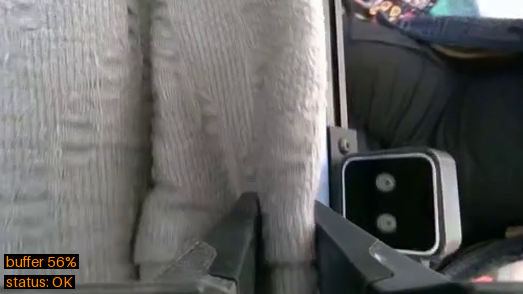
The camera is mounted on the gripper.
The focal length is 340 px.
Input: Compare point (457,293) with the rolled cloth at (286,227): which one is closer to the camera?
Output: point (457,293)
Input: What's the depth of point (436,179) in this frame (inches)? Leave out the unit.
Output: 5.6
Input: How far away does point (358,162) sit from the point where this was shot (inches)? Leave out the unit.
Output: 6.4
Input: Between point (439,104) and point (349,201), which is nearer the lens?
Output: point (349,201)
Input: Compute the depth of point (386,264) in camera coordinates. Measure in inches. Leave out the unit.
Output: 2.5
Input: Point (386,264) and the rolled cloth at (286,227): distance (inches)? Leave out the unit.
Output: 1.2
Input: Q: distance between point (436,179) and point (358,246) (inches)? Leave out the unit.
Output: 3.5
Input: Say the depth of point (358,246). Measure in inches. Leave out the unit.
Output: 2.8
